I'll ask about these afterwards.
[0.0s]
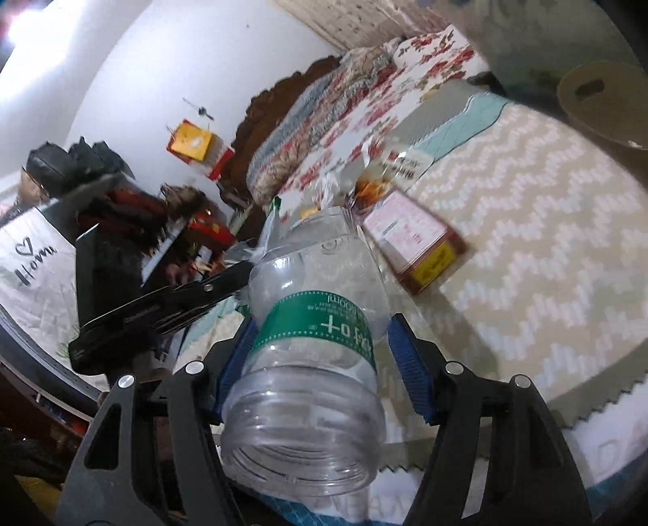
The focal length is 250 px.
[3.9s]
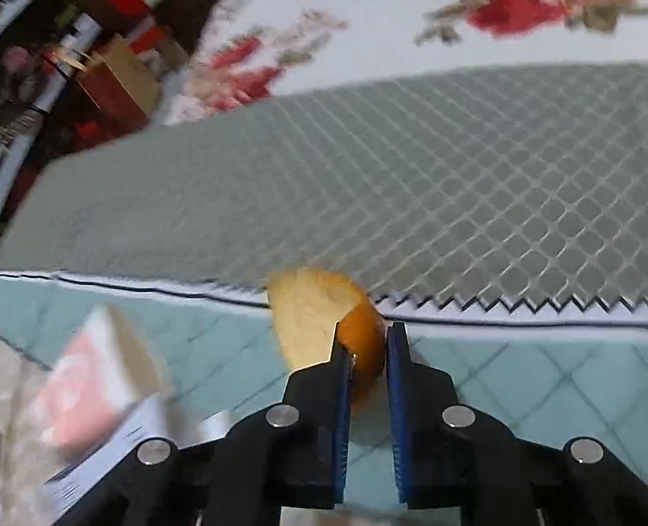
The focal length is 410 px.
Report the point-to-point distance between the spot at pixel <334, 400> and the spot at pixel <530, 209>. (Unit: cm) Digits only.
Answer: 13.0
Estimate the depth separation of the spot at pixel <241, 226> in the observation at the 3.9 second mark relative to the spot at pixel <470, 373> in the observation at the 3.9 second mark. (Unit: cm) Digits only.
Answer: 10.4
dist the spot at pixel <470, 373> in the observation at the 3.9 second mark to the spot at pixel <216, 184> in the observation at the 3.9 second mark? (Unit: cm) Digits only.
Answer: 21.8
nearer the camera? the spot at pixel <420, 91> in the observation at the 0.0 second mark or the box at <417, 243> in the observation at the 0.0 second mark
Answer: box at <417, 243> in the observation at the 0.0 second mark
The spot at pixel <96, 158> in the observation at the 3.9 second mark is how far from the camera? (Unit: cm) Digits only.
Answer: 47.2
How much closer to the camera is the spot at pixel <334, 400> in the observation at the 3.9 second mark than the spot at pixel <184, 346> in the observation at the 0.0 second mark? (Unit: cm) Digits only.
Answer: 65.3
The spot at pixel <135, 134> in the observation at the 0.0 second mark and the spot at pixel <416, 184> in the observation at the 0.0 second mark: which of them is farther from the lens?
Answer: spot at pixel <135, 134> in the observation at the 0.0 second mark
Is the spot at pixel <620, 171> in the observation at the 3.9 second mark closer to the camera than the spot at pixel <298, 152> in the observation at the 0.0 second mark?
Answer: yep
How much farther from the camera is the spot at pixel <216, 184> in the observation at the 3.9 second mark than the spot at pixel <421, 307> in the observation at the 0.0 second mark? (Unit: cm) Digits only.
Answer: 11.4
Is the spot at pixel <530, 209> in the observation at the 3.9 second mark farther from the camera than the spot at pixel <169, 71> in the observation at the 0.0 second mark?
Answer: nope
